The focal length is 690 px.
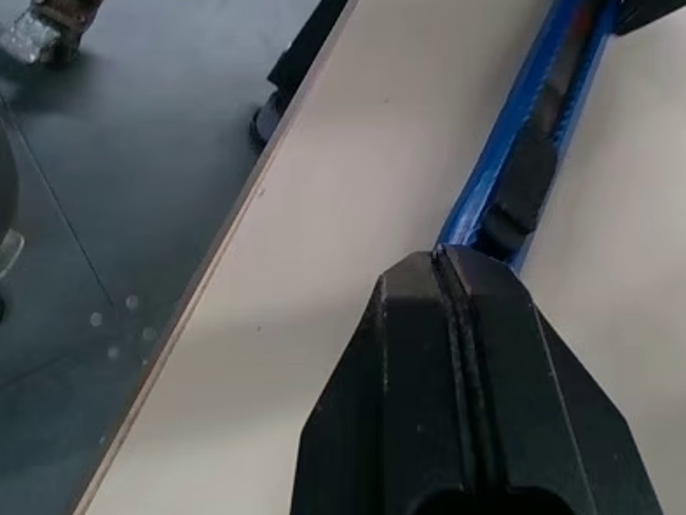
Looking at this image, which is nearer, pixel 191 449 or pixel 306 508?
pixel 306 508

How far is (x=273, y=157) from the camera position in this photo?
12.3 cm

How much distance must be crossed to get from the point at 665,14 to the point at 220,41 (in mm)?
920

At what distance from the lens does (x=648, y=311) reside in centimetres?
13.5

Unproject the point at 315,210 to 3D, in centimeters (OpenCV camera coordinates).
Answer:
(-0.5, -0.8, 12.2)

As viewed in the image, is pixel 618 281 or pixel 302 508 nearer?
pixel 302 508

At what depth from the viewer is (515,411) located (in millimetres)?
62

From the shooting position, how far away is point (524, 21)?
145 mm

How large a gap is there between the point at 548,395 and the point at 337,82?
8.3 centimetres

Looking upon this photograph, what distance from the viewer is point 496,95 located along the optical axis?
0.454 feet

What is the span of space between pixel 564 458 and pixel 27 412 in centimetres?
84.8

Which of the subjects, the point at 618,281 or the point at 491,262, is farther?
the point at 618,281

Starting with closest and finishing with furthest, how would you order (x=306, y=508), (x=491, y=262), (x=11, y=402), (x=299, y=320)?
(x=306, y=508), (x=491, y=262), (x=299, y=320), (x=11, y=402)

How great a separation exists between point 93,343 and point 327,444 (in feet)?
2.750

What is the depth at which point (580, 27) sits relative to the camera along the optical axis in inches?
5.59

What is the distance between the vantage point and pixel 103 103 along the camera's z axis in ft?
3.001

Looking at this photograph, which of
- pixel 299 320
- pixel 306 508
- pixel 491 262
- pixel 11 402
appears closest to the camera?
pixel 306 508

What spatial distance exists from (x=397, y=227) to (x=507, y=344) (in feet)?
0.193

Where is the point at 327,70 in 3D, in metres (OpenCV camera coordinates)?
(-0.003, -0.035, 0.131)

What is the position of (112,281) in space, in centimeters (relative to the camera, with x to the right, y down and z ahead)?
(-27.5, 2.8, 87.1)

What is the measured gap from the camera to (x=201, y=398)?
0.356ft

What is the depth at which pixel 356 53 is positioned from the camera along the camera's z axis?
0.133 m
